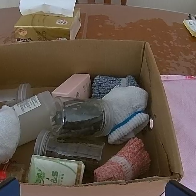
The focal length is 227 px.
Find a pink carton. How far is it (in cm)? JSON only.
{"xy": [73, 86], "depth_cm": 34.0}
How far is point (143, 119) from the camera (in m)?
0.310
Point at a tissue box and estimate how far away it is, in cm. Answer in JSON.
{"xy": [48, 23], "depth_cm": 43.4}
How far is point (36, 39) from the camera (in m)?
0.461
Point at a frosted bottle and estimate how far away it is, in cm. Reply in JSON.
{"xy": [34, 118], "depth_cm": 30.7}
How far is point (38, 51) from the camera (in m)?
0.334
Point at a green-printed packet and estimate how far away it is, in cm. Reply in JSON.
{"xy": [55, 170], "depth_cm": 25.6}
